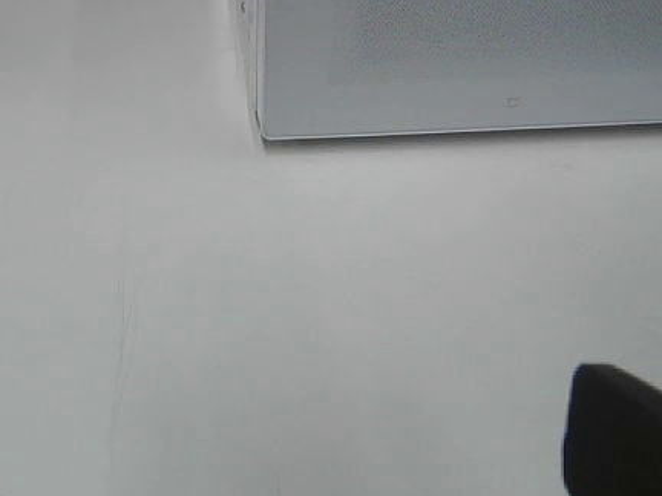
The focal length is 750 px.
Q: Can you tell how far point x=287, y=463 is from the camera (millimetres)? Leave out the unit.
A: 396
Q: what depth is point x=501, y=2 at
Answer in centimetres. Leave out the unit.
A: 48.8
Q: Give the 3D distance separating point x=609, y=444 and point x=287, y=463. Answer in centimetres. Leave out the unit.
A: 30.2
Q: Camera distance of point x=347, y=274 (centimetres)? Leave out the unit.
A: 48.2
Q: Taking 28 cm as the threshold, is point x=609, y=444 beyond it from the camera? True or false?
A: False
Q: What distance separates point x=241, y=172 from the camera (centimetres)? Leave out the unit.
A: 53.7
